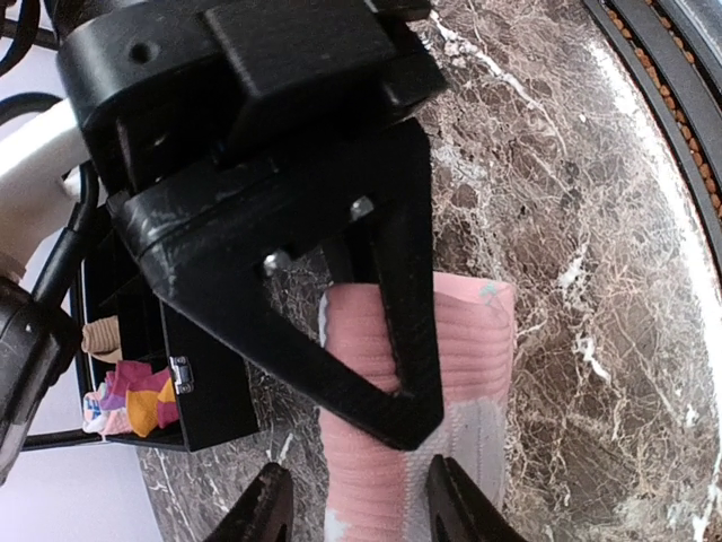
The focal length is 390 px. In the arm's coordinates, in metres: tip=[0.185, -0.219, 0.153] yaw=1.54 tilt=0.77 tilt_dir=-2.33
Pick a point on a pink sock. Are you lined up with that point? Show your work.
Pink sock: pixel (377, 494)
Going straight down, the gripper lands at: (361, 477)
Error right in the image ≈ 0.003 m
Error up in the image ≈ -0.005 m
Image right, in the arm's axes = (cos(yaw), sin(yaw)) = (cos(1.54), sin(1.54)) = (0.031, 1.000)
Image up, in the arm's axes = (-sin(yaw), cos(yaw)) = (-1.000, 0.031)
Move = error right · image right + error up · image up = 0.003 · (0.031, 1.000) + (-0.005) · (-1.000, 0.031) = (0.005, 0.003) m
Goal = tip + move = (0.185, -0.219) + (0.005, 0.003) = (0.190, -0.216) m
Distance to move = √(0.005² + 0.003²) = 0.006 m
Lined up (within 0.02 m)? 0.006 < 0.02, so yes
